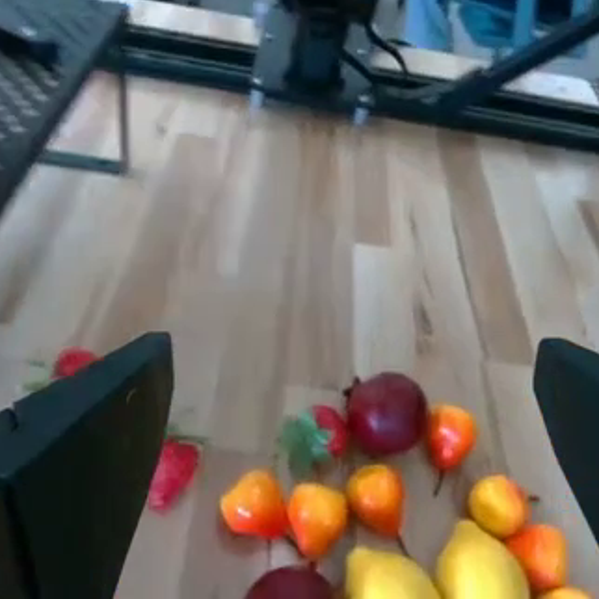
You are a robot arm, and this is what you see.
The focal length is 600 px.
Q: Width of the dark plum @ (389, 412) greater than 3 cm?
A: Yes.
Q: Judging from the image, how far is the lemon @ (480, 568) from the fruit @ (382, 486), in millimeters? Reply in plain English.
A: Going straight from the lemon @ (480, 568) to the fruit @ (382, 486) covers 62 mm.
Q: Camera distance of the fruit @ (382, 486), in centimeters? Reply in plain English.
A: From where the picture was taken, the fruit @ (382, 486) is about 32.5 cm away.
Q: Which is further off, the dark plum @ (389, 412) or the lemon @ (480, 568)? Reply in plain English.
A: As for the dark plum @ (389, 412) and the lemon @ (480, 568), the farther away is the dark plum.
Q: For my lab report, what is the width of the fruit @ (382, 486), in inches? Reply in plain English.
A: The fruit @ (382, 486) is approximately 1.1 in in width.
